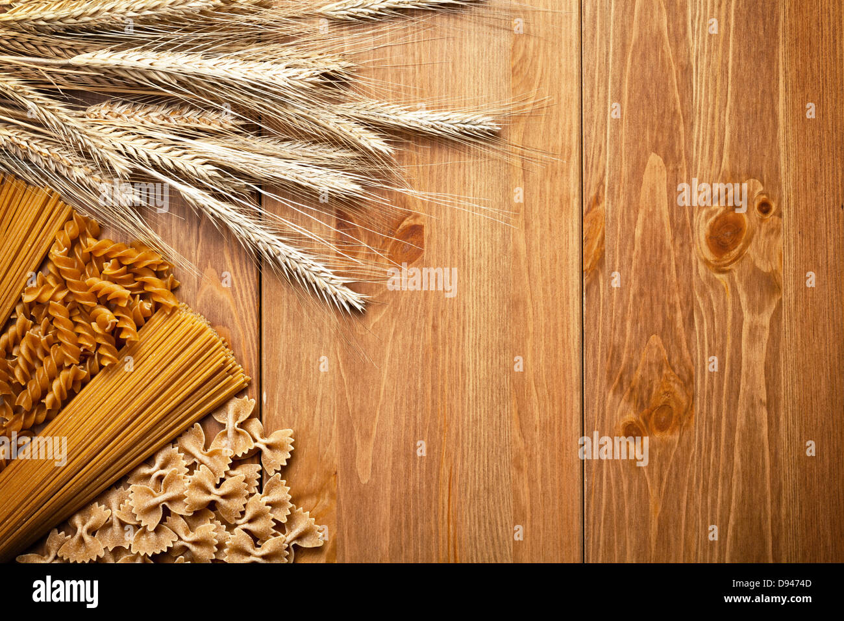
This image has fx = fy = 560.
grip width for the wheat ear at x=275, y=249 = 0.6 inches
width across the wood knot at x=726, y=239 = 1.1 inches
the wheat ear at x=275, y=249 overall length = 5.6 inches
